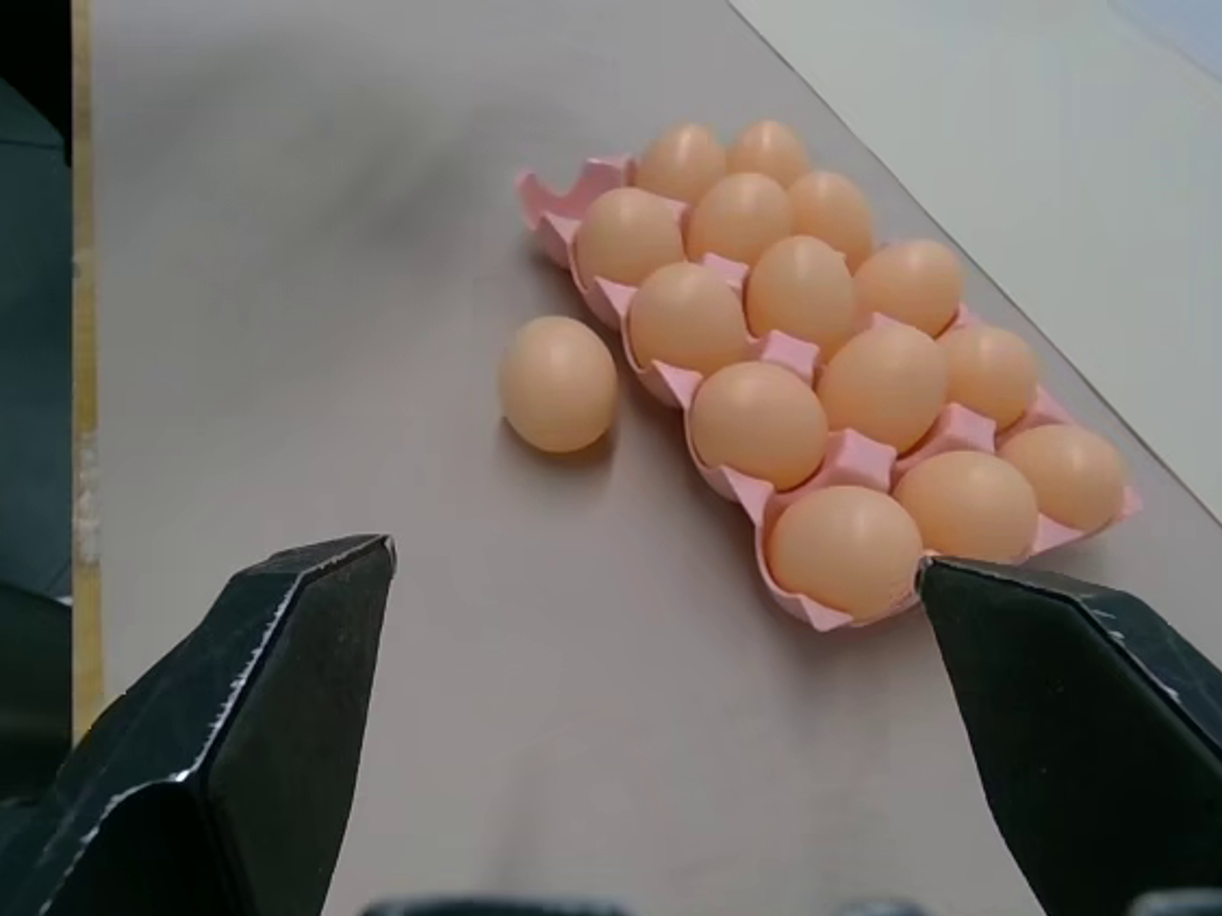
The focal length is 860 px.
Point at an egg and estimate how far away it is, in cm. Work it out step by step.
Location: (758, 424)
Edge pixels: (692, 399), (826, 443)
Apparent span = √((826 - 692)² + (443 - 399)²) = 141 px
Physical span ≈ 4.2 cm
Distance from the camera = focal length × physical span / apparent span = 860 × 4.2 / 141 = 25.6 cm
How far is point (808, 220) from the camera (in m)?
0.33
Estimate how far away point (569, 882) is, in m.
0.19
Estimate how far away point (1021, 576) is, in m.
0.09
